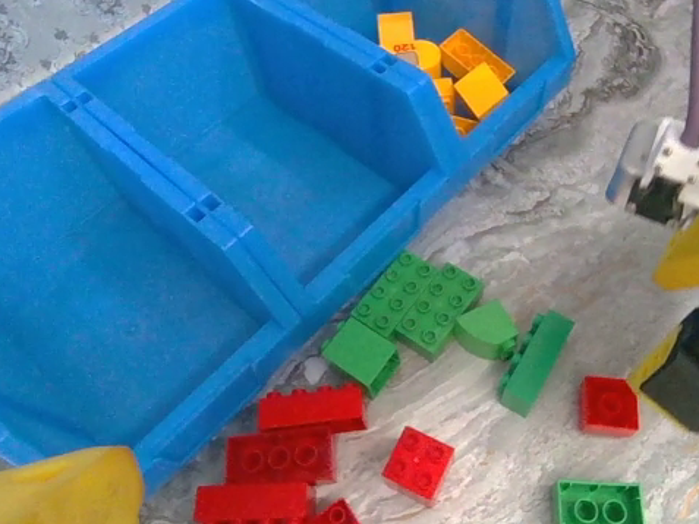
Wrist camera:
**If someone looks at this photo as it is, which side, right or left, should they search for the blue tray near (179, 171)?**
left

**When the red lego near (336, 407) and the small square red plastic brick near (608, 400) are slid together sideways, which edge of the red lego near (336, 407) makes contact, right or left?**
right

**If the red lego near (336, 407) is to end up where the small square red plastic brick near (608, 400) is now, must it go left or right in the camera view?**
right

